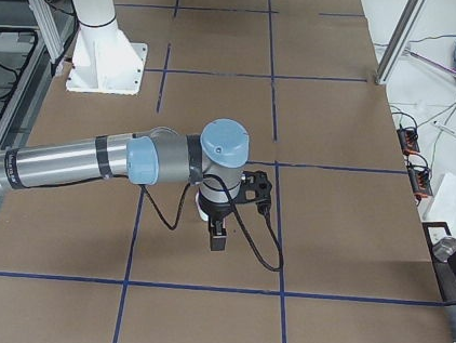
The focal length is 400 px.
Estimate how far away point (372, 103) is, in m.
1.392
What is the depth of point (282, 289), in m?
1.014
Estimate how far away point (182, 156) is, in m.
0.617
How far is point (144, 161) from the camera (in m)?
0.611
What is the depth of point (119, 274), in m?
1.037
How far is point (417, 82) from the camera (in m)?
1.608
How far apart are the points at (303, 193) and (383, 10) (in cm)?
121.6
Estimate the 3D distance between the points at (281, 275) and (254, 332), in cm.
16.2
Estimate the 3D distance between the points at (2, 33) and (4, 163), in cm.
254.7
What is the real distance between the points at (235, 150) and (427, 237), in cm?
80.6
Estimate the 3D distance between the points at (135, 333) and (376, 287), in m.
0.616
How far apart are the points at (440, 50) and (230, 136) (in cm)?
155.8
